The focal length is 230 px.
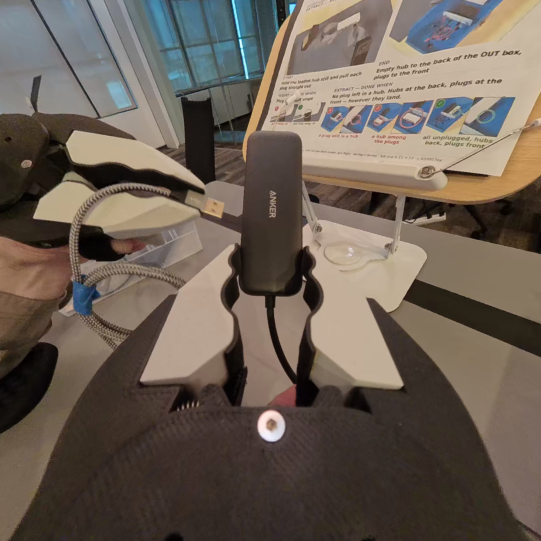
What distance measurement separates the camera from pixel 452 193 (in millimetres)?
207

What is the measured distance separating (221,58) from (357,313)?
6.862 m

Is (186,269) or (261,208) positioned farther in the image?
(186,269)

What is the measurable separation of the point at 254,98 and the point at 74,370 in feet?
19.839

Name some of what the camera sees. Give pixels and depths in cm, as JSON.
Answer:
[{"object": "tilted stand", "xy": [380, 243], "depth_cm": 40.2}, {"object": "grey bench", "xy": [468, 336], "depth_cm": 26.6}, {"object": "dark hub", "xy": [271, 210], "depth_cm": 14.8}, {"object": "instruction sheet", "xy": [410, 88], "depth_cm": 22.6}, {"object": "plug", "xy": [209, 206], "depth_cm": 15.5}]

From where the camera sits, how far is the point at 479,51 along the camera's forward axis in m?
0.197

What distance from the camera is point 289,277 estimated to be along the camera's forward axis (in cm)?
14.0

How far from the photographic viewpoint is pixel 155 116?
4.489m

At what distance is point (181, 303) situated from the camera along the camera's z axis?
0.288 ft

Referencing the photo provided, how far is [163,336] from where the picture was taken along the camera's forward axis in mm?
75

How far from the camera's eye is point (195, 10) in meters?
4.322

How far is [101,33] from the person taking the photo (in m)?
3.611

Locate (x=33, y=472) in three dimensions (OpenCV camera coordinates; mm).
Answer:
(-249, 212, 238)

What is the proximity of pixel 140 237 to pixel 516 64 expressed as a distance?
327mm

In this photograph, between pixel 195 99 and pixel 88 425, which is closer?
pixel 88 425

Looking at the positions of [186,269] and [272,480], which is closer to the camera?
[272,480]

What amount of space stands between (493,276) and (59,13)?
5753 mm

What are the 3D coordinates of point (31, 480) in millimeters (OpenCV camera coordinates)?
(-246, 216, 234)
